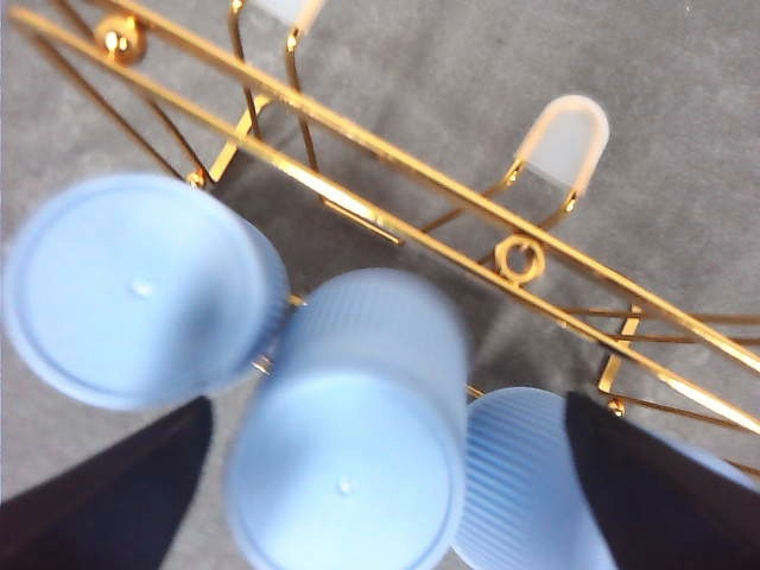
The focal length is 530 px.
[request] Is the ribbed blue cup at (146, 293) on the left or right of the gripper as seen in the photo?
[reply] left
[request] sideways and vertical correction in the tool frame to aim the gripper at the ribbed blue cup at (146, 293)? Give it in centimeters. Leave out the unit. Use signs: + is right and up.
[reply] [-5.8, 2.4]
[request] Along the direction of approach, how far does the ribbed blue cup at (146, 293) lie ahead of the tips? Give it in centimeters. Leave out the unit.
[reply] 1.3
